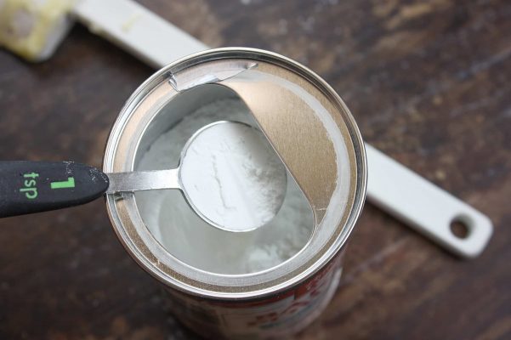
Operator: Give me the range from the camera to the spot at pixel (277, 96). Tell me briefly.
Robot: The spot at pixel (277, 96) lies at roughly 0.239 m from the camera.
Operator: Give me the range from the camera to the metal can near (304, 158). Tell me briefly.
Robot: The metal can near (304, 158) lies at roughly 0.234 m from the camera.
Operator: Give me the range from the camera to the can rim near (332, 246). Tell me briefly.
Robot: The can rim near (332, 246) lies at roughly 0.227 m from the camera.
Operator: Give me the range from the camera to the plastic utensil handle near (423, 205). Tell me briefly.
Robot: The plastic utensil handle near (423, 205) lies at roughly 0.309 m from the camera.
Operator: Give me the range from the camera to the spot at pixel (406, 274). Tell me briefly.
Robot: The spot at pixel (406, 274) lies at roughly 0.316 m from the camera.
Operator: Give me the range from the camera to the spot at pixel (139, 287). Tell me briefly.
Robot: The spot at pixel (139, 287) lies at roughly 0.311 m from the camera.
